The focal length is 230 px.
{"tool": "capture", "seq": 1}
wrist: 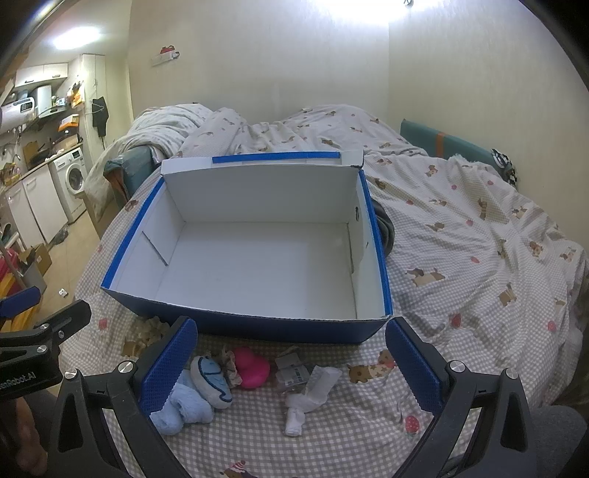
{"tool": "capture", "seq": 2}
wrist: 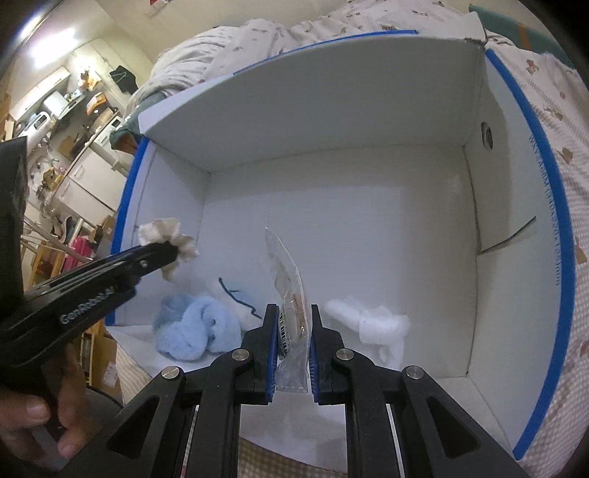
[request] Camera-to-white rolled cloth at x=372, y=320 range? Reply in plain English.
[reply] 6.2 in or so.
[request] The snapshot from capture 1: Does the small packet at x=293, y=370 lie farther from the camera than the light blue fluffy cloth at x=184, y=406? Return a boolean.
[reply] true
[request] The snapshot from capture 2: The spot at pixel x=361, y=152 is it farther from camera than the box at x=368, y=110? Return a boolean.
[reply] true
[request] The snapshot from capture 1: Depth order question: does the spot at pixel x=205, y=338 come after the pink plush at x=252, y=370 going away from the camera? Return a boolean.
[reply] true
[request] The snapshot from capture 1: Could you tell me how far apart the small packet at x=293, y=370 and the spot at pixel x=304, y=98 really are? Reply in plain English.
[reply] The distance is about 71.8 in.
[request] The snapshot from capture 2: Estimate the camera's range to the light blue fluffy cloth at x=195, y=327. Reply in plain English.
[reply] About 6.5 in from the camera.
